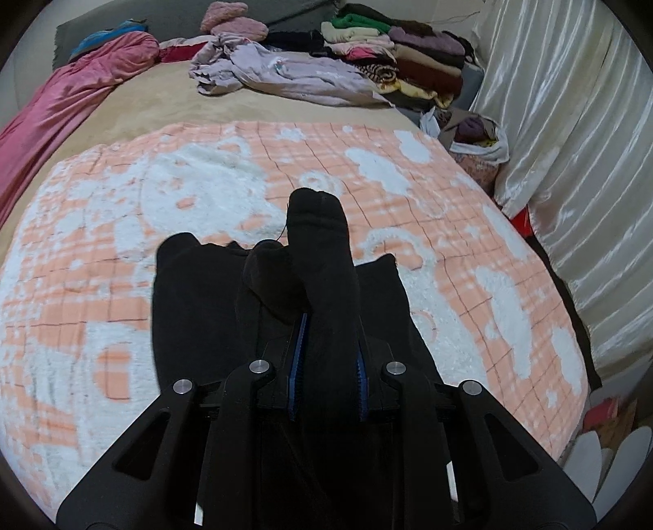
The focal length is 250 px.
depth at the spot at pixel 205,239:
25.6 centimeters
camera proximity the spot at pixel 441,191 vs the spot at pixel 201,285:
The spot at pixel 201,285
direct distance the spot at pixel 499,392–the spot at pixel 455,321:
10.8 centimeters
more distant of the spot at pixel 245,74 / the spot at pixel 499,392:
The spot at pixel 245,74
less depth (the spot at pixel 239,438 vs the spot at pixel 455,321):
The spot at pixel 239,438
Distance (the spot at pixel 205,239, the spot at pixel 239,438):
24.5 centimeters
